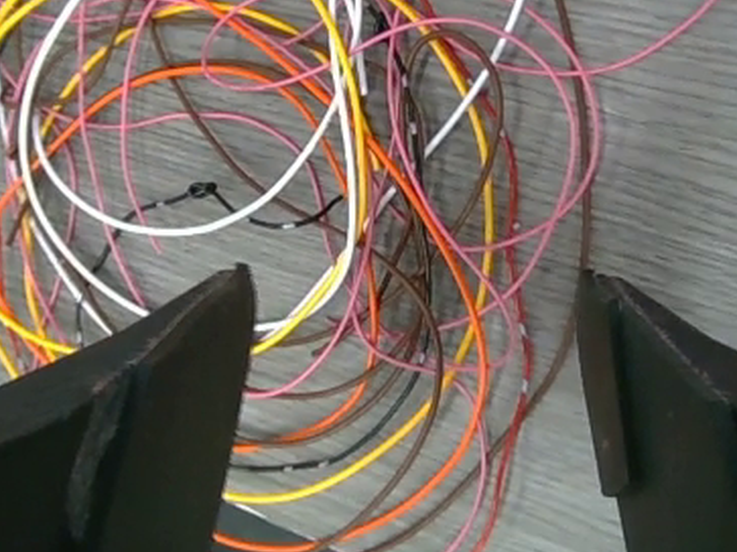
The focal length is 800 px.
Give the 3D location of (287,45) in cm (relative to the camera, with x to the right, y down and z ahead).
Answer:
(-2.3, -6.4, 21.9)

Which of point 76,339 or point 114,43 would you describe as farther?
point 76,339

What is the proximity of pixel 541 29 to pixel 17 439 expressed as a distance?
16.1cm

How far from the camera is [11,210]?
26.5 centimetres

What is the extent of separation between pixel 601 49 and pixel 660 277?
5.8 cm

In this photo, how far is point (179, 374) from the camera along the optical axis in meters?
0.110

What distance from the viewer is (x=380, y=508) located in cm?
23.2

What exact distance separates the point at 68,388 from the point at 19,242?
193 millimetres

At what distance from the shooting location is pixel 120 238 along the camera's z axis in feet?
0.825

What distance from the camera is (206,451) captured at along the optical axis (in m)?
0.123

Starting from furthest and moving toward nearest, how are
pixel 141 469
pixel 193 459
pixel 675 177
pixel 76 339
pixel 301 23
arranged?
1. pixel 76 339
2. pixel 301 23
3. pixel 675 177
4. pixel 193 459
5. pixel 141 469

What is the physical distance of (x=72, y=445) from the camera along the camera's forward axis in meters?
0.080

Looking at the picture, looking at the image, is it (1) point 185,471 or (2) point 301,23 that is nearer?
(1) point 185,471

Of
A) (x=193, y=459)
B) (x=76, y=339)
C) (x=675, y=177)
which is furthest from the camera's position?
(x=76, y=339)

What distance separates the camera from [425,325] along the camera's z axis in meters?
0.216

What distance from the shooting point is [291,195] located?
0.226 m

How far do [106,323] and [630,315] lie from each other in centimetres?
18.2

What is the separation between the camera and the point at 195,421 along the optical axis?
0.118 metres

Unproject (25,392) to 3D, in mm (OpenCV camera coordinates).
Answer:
(-37, 13, 91)

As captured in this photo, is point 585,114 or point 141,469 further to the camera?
point 585,114

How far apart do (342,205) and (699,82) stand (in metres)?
0.098

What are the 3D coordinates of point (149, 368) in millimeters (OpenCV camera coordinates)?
(-26, 11, 100)

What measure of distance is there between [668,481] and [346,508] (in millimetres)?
148
